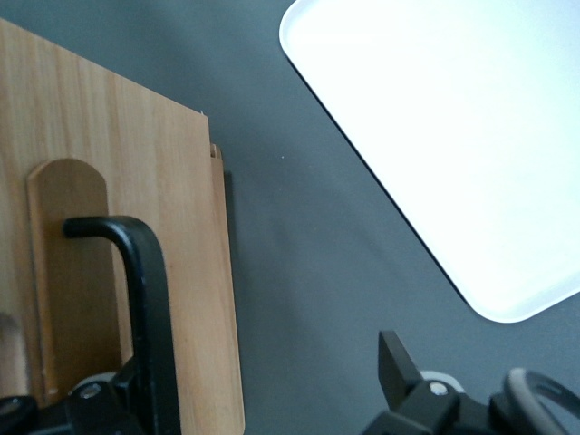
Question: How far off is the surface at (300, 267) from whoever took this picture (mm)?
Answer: 386 mm

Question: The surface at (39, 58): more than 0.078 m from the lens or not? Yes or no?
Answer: yes

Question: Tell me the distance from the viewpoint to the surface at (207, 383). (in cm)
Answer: 22.2 cm

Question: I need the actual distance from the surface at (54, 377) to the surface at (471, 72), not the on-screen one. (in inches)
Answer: 14.7 in

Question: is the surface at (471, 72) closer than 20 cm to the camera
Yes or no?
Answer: no

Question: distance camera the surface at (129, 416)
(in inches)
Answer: 3.2 in

